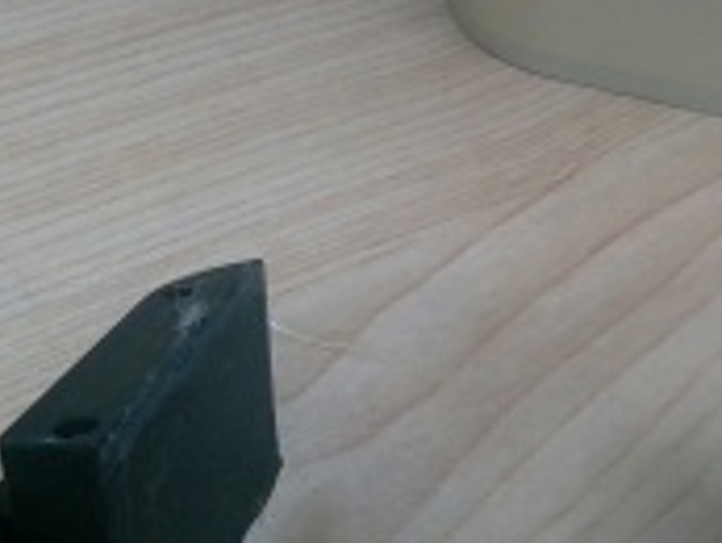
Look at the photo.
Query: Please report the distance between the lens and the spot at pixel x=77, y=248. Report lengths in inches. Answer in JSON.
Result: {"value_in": 5.6}
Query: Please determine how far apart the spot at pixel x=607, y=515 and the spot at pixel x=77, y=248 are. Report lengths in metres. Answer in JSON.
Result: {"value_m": 0.086}
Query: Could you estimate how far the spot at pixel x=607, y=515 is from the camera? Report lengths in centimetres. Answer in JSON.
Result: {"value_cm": 11.1}
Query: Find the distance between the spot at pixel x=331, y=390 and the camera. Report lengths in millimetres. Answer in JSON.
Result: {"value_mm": 125}
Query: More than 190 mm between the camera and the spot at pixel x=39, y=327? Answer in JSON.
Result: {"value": false}
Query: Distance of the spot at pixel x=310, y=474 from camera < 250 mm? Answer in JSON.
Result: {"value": true}
